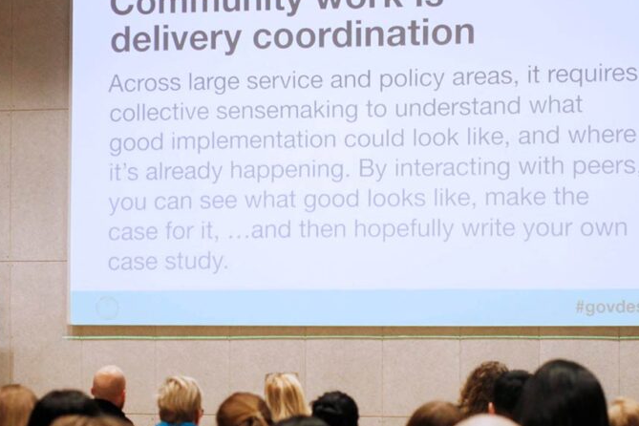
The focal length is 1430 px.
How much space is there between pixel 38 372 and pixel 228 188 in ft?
7.10

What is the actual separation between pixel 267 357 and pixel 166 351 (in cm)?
80

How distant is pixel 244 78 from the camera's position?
1090 centimetres

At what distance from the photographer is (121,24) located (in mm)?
11205

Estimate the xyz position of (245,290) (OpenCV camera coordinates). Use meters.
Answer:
(-0.55, 0.59, 10.83)

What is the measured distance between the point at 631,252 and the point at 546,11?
185 centimetres

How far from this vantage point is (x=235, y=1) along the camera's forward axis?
35.9 ft

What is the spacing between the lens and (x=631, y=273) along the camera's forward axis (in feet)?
33.1

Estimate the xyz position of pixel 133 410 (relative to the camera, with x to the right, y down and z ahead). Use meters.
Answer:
(-1.45, 1.54, 11.19)

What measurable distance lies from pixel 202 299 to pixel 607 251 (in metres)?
3.09

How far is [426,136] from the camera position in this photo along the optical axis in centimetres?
1050

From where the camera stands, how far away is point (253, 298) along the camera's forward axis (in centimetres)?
1082

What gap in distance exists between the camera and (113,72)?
11201 mm

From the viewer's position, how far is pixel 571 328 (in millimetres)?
10297

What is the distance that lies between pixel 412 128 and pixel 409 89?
293 millimetres

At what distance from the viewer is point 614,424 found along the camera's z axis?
4242mm

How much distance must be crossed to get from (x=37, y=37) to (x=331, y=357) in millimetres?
3513

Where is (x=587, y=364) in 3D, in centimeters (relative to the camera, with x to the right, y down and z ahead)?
(193, 109, 1014)
